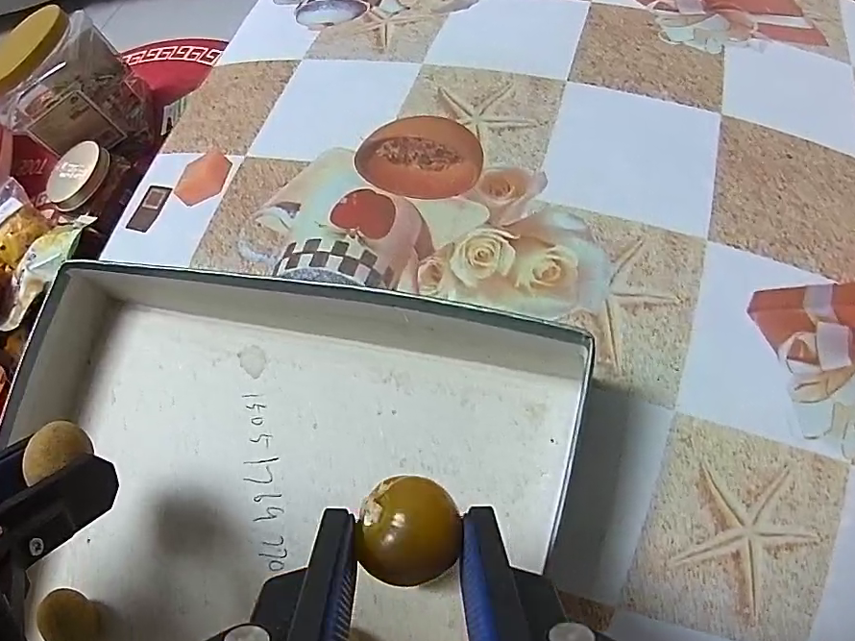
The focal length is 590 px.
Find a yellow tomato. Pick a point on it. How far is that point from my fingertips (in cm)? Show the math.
Where the fingertips would meet: pixel (410, 542), depth ~ 12.9 cm
Yellow tomato: pixel (408, 529), depth ~ 11.2 cm
Ahead = object depth - fingertip depth = 11.2 - 12.9 = -1.7 cm
Right of the fingertips ~ 0.0 cm
Down from the fingertips ~ -0.8 cm
Distance = sqrt(ahead**2 + right**2 + down**2) = sqrt((-1.7)**2 + 0.0**2 + (-0.8)**2) = 1.9 cm
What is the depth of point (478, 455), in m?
0.181
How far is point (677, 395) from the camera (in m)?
0.173
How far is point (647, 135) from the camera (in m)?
0.202
